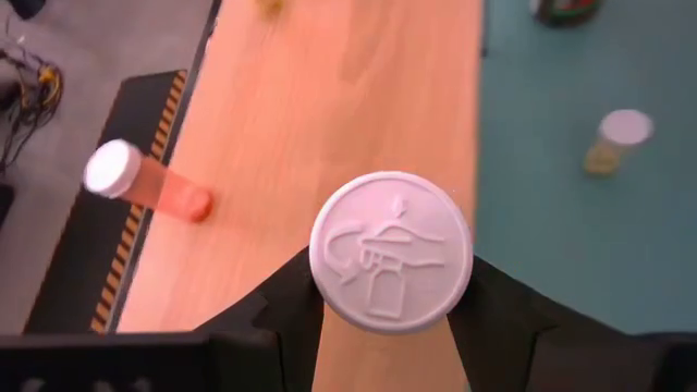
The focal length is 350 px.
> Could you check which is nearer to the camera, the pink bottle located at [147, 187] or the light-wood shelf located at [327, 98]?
pink bottle
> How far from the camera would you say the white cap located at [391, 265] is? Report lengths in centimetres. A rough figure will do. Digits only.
8
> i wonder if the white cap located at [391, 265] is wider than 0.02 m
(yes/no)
yes
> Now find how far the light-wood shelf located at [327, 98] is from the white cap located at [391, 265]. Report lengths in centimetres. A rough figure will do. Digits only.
15
